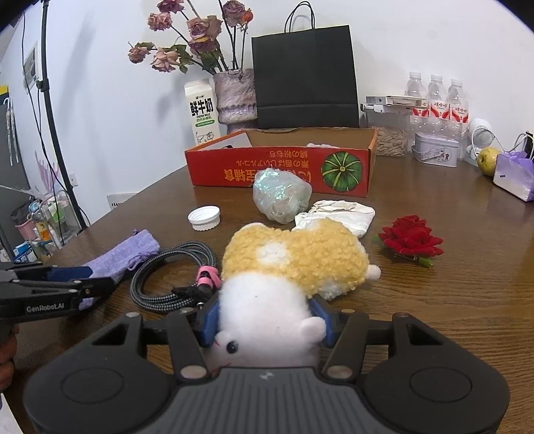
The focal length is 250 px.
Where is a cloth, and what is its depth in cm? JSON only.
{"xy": [354, 216], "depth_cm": 25.5}
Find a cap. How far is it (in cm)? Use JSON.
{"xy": [206, 217], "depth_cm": 29.2}
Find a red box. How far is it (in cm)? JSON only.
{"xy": [230, 160], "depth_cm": 38.6}
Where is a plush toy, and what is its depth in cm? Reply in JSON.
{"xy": [273, 270], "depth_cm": 13.3}
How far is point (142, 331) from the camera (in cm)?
7.5
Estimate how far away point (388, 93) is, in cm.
51.3
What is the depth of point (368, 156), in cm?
29.1
